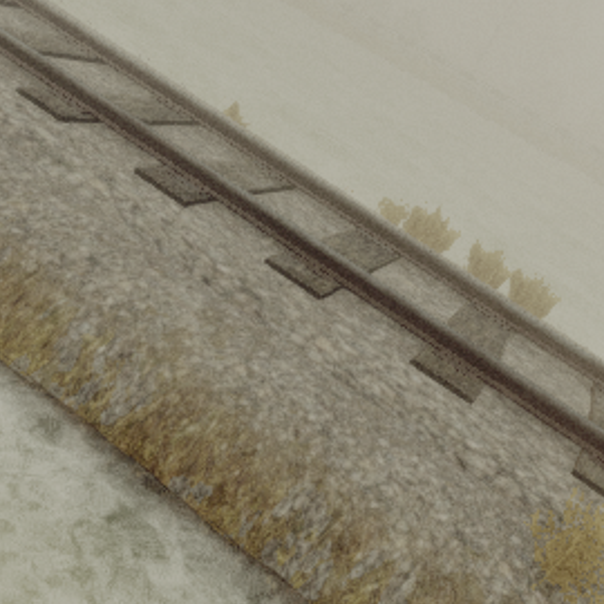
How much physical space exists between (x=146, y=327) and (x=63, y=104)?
297cm

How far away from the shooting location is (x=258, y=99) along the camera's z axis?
1671 centimetres

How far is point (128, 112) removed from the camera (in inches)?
264

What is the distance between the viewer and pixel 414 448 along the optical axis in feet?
15.7

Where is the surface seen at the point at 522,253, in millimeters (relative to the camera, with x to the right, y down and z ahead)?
(5038, -1129, 15700)

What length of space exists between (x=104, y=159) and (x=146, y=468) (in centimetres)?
285

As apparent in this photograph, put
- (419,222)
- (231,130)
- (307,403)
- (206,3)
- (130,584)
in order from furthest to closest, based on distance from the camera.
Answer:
(206,3)
(419,222)
(231,130)
(307,403)
(130,584)

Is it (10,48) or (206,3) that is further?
(206,3)

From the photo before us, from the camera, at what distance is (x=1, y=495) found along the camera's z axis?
4429 millimetres

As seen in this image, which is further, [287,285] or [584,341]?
[584,341]

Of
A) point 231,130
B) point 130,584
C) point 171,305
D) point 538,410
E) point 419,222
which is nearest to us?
point 130,584

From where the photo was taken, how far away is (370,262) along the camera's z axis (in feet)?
22.2

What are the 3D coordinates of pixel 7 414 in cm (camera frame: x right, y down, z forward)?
(-173, 64, 463)

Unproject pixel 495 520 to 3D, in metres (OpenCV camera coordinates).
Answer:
(1.23, 1.34, 4.51)

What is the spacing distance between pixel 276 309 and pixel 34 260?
1663 millimetres

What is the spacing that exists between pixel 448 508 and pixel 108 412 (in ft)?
7.03

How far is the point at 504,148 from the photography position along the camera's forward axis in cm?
2927

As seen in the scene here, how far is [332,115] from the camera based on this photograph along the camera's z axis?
1920 cm

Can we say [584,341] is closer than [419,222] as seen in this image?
No

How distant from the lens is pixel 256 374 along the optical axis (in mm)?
4759

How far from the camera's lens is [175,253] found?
219 inches

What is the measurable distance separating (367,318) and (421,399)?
923mm

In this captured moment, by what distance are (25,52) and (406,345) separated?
4580 mm
